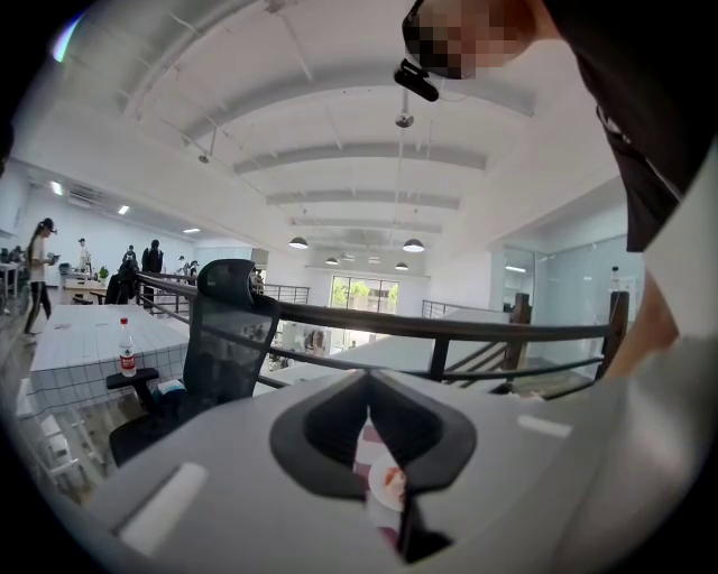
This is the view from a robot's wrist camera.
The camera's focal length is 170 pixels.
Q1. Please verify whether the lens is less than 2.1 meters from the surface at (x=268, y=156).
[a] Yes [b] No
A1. b

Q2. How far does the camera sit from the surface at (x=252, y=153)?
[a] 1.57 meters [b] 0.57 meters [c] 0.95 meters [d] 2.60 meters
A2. d

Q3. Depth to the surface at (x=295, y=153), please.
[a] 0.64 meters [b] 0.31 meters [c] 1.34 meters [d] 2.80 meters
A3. d

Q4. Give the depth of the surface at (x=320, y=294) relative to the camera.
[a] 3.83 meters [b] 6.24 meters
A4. b

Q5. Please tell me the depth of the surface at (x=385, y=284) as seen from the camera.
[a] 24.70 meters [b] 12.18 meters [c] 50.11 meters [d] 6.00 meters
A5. d

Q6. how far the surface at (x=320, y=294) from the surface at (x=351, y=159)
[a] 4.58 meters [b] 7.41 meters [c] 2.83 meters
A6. a

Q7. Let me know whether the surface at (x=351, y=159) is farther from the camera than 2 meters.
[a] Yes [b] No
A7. a

